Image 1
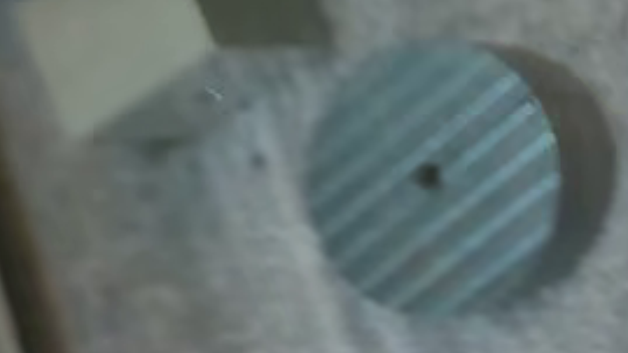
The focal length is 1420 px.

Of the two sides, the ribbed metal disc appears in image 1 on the right.
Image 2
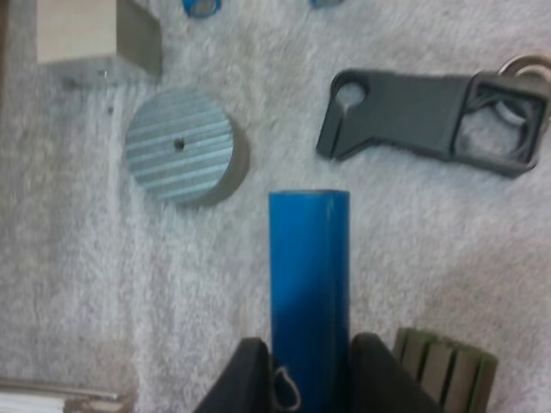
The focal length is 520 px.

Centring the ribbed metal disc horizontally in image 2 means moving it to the right.
